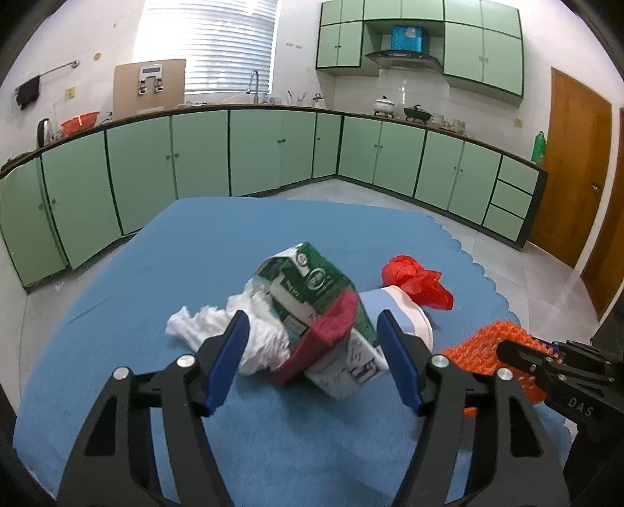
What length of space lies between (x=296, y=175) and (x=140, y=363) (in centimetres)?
212.0

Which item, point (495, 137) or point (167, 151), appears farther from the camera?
point (495, 137)

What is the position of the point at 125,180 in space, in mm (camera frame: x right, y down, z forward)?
(-1098, -439, 1019)

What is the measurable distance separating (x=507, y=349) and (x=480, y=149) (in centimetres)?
207.3

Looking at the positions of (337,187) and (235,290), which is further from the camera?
(337,187)

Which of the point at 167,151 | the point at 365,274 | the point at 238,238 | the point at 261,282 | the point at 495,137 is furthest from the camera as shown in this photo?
the point at 495,137

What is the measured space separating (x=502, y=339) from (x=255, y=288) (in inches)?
8.09

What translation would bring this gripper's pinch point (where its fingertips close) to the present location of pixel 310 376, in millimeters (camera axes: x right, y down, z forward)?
(-3, 46, 17)

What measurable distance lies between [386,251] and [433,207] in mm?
1985

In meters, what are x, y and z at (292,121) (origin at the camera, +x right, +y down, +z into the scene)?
(-0.187, -1.126, 1.780)

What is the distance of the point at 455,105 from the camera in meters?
1.821

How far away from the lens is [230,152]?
4.965 ft

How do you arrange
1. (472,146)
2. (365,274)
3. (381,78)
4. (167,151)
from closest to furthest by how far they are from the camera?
(365,274) → (167,151) → (472,146) → (381,78)

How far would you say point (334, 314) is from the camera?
13.0 centimetres

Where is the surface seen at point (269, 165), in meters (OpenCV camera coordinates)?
(-0.365, -0.728, 1.812)

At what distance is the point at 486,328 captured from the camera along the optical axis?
0.145 m

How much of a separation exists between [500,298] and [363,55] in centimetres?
272.0

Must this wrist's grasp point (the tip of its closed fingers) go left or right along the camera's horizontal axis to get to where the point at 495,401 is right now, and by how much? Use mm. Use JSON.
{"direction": "right", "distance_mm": 59}

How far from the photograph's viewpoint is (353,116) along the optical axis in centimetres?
214.8

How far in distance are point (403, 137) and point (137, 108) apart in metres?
2.164

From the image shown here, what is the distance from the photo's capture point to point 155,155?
111.2cm

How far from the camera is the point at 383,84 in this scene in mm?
2220

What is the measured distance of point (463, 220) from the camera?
1837 millimetres

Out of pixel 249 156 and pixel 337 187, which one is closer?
pixel 249 156

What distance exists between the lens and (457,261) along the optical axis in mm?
321

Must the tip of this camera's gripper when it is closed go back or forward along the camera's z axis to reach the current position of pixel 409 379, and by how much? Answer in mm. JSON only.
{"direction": "back", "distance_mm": 58}

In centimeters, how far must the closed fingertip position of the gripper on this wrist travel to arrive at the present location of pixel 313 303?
5.1
